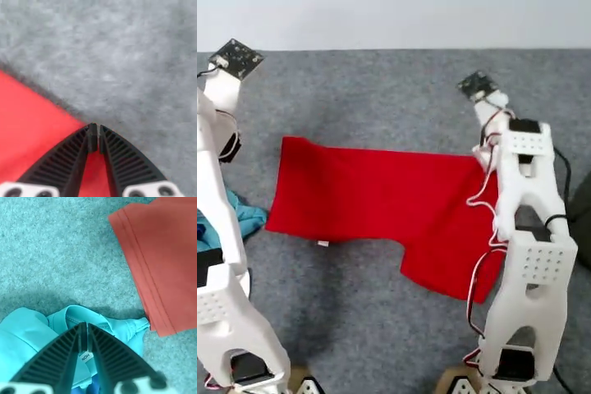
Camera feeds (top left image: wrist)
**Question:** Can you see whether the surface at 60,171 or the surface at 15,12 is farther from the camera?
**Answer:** The surface at 15,12

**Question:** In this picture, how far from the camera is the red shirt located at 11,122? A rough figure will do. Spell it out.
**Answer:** Twelve centimetres

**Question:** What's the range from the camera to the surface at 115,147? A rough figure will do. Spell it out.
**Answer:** Eleven centimetres

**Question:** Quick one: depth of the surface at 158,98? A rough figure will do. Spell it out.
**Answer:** Fourteen centimetres

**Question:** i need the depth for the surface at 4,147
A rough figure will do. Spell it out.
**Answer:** Twelve centimetres

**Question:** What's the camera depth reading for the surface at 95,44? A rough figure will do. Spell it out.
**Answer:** Thirteen centimetres

